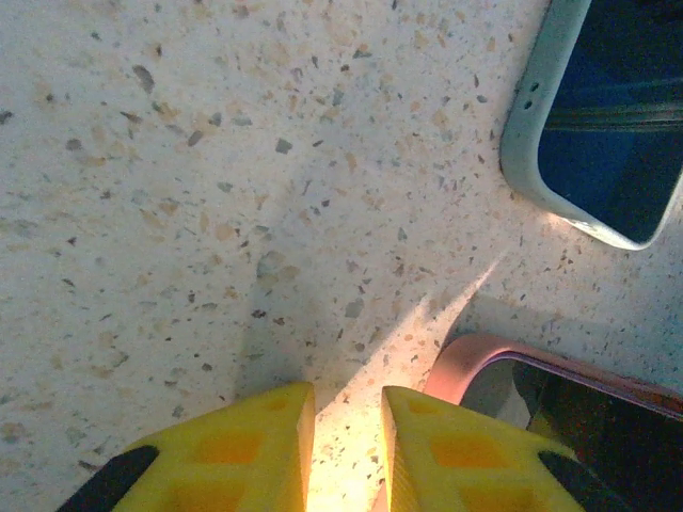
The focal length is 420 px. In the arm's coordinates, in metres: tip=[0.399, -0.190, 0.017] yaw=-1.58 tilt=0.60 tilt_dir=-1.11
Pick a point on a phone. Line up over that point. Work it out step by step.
Phone: at (591, 144)
Going straight down, the gripper lands at: (335, 397)
Offset right in the picture ~ 0.071 m
Offset up in the picture ~ 0.059 m
Picture right, in the arm's axes = (cos(yaw), sin(yaw)) = (cos(-1.58), sin(-1.58)) = (-0.009, -1.000)
Picture up, in the arm's axes = (-sin(yaw), cos(yaw)) = (1.000, -0.009)
Move = offset right * picture right + offset up * picture up = 0.071 * (-0.009, -1.000) + 0.059 * (1.000, -0.009) = (0.058, -0.072) m
New position = tip + move = (0.399, -0.190) + (0.058, -0.072) = (0.457, -0.262) m
Length of the move = sqrt(0.058**2 + (-0.072)**2) = 0.092 m
Lined up already (within 0.02 m)? 0.092 >= 0.02, so no
